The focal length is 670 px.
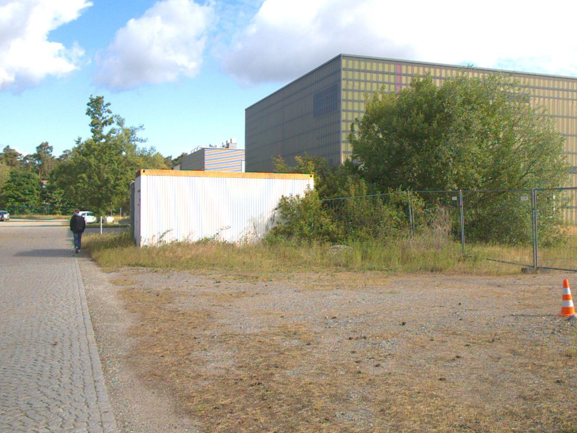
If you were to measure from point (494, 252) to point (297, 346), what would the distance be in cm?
1317

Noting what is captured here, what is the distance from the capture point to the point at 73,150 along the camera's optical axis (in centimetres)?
7406

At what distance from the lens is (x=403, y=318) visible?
9421 mm

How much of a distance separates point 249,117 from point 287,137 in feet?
37.5

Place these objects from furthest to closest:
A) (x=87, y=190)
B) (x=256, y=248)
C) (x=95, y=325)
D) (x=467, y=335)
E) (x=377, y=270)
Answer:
(x=87, y=190) > (x=256, y=248) > (x=377, y=270) > (x=95, y=325) > (x=467, y=335)

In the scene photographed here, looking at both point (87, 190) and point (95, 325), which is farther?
point (87, 190)

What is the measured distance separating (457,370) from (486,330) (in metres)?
2.21

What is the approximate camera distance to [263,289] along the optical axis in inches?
516

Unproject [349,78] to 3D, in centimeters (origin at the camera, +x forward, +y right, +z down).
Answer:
(3992, 366, -790)

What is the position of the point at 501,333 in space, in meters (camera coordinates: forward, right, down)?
(8.11, 2.62, 1.38)

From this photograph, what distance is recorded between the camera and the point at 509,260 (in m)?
18.6

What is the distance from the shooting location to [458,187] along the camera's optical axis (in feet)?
78.5

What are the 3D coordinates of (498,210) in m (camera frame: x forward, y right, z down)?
(25.56, 8.14, -0.22)

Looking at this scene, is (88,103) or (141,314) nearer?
(141,314)

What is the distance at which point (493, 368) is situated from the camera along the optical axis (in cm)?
639

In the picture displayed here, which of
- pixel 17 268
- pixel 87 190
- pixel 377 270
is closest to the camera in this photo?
pixel 377 270

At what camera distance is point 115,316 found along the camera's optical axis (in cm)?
1002

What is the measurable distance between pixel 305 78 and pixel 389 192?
21.7 meters

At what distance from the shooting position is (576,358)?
21.9ft

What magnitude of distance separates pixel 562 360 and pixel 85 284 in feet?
33.5

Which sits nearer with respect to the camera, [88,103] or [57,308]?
[57,308]

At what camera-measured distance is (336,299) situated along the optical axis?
1141 centimetres

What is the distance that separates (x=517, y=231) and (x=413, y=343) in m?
19.8
